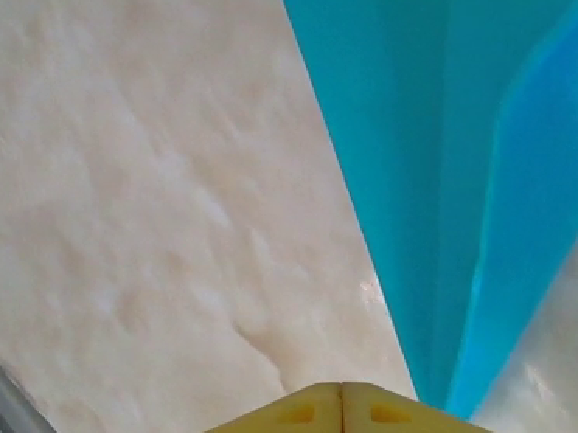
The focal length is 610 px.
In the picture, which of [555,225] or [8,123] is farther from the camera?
[8,123]

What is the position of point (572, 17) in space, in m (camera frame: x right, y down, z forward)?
(0.051, -0.035, 0.104)

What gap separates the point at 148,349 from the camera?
0.20 m

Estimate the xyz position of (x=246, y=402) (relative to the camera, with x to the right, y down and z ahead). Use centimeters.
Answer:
(-1.1, 5.0, 16.9)

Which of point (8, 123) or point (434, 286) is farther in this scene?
point (8, 123)

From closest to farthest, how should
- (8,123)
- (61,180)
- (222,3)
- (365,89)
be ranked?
(365,89) < (222,3) < (61,180) < (8,123)

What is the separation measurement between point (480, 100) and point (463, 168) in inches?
0.55

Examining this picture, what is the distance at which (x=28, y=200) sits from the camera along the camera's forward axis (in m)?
0.24

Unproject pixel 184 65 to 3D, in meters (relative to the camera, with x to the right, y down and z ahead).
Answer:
(-0.030, -0.044, 0.177)

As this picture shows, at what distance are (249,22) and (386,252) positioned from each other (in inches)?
2.79

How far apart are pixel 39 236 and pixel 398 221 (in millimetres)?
158

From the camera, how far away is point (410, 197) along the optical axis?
129 mm

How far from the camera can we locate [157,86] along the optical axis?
186 mm

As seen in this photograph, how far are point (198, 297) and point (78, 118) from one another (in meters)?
0.08

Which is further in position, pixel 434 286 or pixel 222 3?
pixel 222 3

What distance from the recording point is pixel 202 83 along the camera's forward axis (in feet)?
0.56

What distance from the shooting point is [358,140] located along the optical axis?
5.42 inches

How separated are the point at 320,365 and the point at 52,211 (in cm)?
12.9

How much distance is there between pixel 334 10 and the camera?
13.9cm

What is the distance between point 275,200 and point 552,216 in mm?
70

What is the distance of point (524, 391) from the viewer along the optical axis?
11.7cm

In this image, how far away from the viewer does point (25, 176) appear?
24.2cm

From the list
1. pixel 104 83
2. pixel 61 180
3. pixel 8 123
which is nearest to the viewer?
pixel 104 83
